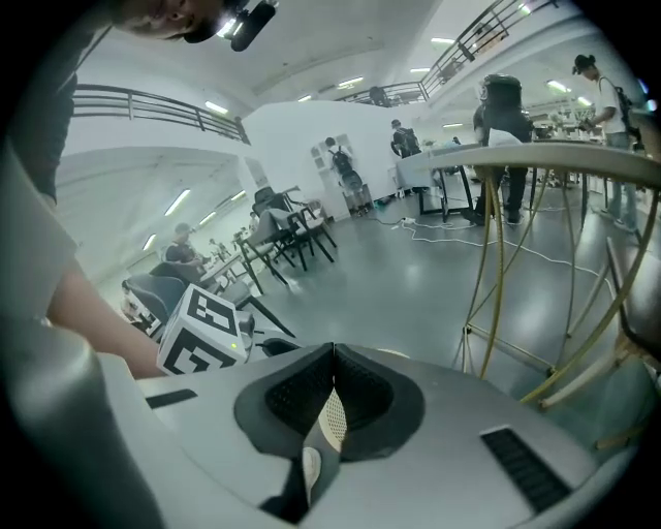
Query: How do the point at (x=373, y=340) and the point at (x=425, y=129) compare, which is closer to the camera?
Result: The point at (x=373, y=340)
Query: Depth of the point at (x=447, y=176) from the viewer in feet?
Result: 12.9 ft
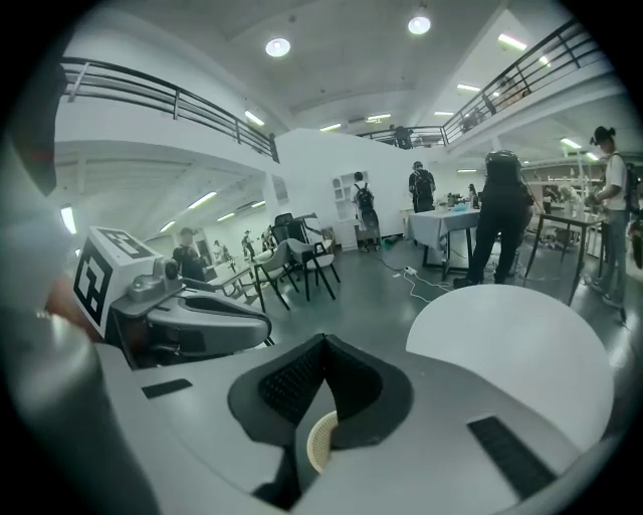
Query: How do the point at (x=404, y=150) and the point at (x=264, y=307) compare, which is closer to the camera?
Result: The point at (x=264, y=307)
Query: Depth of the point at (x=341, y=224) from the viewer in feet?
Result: 13.1 ft
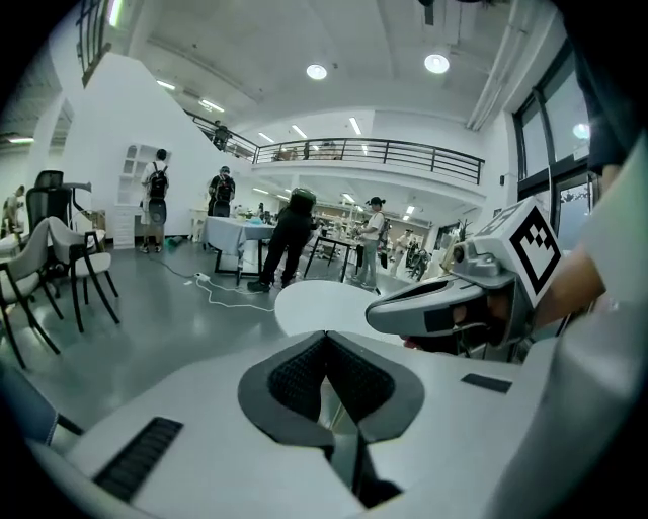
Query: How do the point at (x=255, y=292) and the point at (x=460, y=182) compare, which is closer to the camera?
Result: The point at (x=255, y=292)
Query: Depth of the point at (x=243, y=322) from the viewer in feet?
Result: 4.1 ft
